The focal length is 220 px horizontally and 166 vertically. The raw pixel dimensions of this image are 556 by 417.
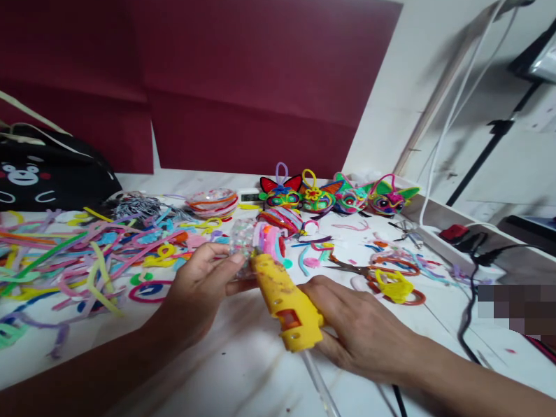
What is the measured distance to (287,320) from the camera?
16.0 cm

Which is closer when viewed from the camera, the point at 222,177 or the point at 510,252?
the point at 510,252

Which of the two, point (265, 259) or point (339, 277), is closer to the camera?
point (265, 259)

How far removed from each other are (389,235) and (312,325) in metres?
0.41

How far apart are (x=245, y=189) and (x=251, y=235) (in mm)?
384

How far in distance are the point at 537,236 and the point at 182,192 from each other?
4.244ft

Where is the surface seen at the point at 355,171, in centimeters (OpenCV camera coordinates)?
(24.1, -15.0, 68.7)

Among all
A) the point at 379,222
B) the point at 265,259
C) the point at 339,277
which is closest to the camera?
the point at 265,259

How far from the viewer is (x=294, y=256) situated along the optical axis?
39.4 centimetres

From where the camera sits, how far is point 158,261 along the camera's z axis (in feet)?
1.07

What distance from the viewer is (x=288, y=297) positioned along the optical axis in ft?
0.56

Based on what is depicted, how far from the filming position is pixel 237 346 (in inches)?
8.81

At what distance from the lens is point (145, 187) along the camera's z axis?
1.983 feet

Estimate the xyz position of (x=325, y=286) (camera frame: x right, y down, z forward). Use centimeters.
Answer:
(4.3, 9.5, 19.1)

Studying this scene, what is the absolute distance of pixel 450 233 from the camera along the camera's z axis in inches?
17.21

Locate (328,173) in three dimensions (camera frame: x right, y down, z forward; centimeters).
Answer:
(15.2, -13.7, 67.0)

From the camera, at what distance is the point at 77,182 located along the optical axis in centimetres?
47.5

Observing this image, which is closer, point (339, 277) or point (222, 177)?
point (339, 277)

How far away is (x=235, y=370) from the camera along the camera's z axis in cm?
20.0

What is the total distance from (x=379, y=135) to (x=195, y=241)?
606mm

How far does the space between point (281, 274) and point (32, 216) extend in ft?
1.75

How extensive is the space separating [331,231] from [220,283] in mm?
350

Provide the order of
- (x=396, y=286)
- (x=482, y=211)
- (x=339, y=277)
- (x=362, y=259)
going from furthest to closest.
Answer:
(x=482, y=211) > (x=362, y=259) > (x=339, y=277) > (x=396, y=286)
